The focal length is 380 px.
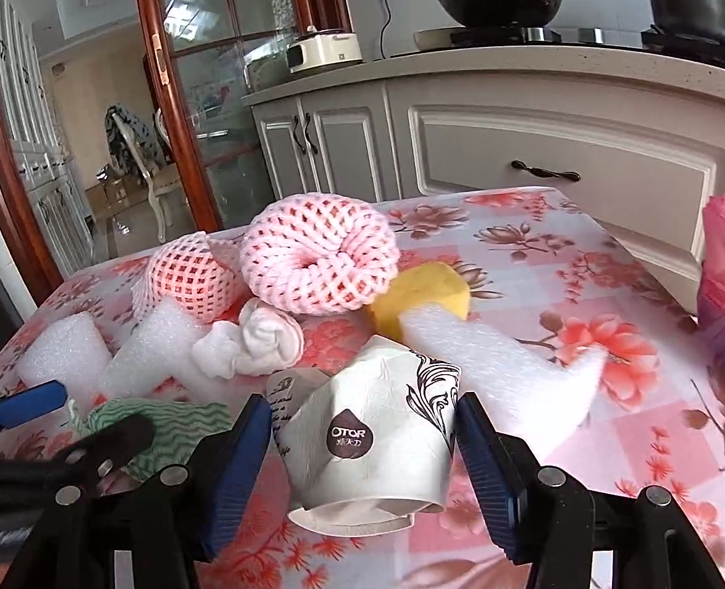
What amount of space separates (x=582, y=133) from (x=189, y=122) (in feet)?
4.511

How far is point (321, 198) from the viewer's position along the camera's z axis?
22.9cm

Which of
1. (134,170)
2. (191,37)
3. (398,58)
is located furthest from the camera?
(134,170)

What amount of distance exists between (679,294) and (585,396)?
1.603 ft

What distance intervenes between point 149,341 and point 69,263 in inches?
82.43

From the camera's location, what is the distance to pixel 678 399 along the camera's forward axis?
0.535 feet

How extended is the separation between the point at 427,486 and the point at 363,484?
0.056 ft

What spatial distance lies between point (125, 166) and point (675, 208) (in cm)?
303.7

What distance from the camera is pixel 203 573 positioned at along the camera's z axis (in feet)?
0.445

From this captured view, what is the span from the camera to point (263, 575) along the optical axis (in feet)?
0.442

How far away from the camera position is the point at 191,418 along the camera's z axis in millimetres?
185

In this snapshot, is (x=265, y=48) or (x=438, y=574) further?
(x=265, y=48)

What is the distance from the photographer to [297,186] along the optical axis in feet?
4.251

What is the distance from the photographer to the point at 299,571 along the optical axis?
0.445 ft

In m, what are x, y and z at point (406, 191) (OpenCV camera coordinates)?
(0.102, -0.244, 0.872)

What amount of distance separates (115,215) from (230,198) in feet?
11.527

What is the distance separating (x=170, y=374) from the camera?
227 millimetres

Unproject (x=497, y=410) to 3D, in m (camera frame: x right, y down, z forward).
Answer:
(0.054, 0.046, 0.142)

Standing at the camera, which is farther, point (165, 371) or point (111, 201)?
point (111, 201)

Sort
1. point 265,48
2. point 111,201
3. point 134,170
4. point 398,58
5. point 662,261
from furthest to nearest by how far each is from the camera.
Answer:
1. point 111,201
2. point 134,170
3. point 265,48
4. point 398,58
5. point 662,261

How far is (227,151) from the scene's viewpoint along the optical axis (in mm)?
1503

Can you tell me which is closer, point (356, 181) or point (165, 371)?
point (165, 371)

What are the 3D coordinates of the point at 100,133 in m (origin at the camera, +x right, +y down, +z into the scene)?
(-3.736, -2.349, 4.144)
